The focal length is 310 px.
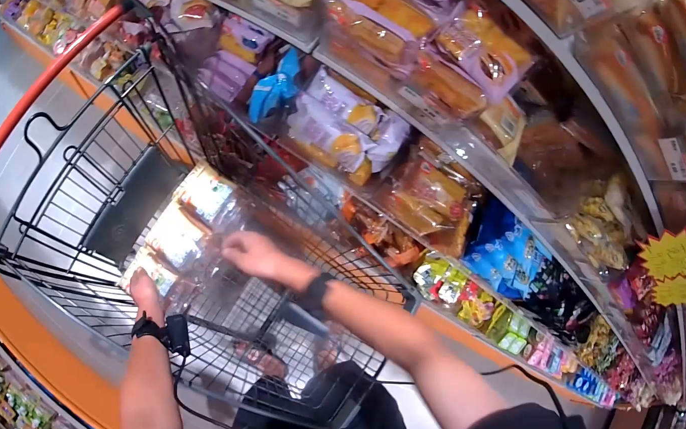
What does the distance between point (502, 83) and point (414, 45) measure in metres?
0.122

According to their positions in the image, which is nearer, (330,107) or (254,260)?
(254,260)

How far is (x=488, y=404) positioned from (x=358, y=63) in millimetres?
454

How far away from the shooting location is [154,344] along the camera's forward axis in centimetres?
36.5

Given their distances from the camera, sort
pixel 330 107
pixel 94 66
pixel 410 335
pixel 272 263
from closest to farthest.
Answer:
pixel 410 335 < pixel 272 263 < pixel 330 107 < pixel 94 66

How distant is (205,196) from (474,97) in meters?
0.614

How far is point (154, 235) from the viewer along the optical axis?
0.648 m

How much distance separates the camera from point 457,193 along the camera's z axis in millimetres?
616

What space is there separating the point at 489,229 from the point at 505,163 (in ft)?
0.666

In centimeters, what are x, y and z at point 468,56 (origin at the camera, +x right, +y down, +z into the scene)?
(16.2, -19.8, 33.3)

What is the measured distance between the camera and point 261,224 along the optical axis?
36.06 inches

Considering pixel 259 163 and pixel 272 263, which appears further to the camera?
pixel 259 163

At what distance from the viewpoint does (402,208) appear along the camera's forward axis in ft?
2.073

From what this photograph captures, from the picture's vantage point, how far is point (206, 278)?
774 millimetres

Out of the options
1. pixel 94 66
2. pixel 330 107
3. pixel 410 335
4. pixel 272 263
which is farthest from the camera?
pixel 94 66

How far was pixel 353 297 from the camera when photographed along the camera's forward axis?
15.21 inches

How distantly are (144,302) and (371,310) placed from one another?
0.374 meters

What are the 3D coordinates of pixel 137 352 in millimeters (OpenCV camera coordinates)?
(-282, 194, 330)

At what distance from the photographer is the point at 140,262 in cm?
60.3

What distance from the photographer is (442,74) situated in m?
0.342

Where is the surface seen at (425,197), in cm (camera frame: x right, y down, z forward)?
(16.4, -3.4, 60.5)

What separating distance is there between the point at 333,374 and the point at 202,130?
2.385 feet
